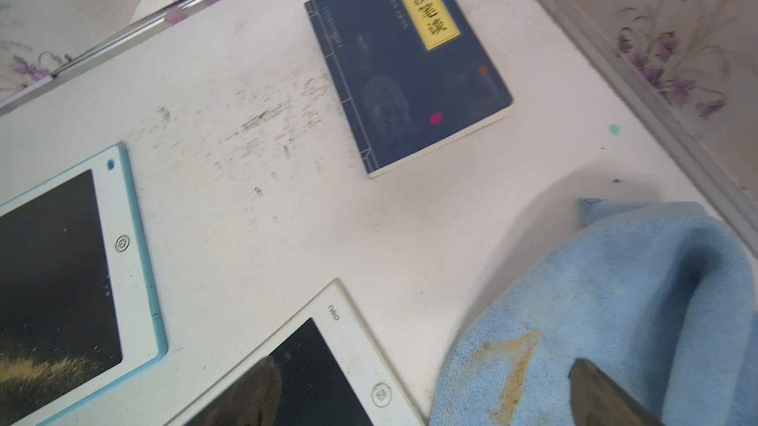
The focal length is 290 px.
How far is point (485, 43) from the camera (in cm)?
26.6
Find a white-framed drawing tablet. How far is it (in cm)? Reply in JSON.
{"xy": [322, 382], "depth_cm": 20.6}
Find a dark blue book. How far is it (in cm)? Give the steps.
Location: (405, 62)
Edge pixels: (338, 93), (469, 25)
Apparent span = sqrt((469 - 338)^2 + (93 - 25)^2) = 148 px
True span ≈ 12.9 cm
Depth = focal length * true span / apparent span = 290 * 12.9 / 148 = 25.3 cm
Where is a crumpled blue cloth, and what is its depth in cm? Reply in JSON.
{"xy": [631, 310], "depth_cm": 20.0}
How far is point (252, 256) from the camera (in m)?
0.235
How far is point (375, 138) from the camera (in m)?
0.243
